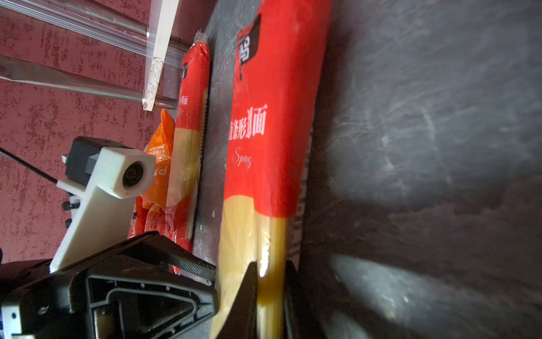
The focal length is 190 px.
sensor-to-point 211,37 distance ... 10.6 inches
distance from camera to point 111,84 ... 14.2 inches
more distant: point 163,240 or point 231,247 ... point 163,240
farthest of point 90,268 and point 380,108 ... point 90,268
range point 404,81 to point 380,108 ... 0.5 inches
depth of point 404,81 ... 2.9 inches
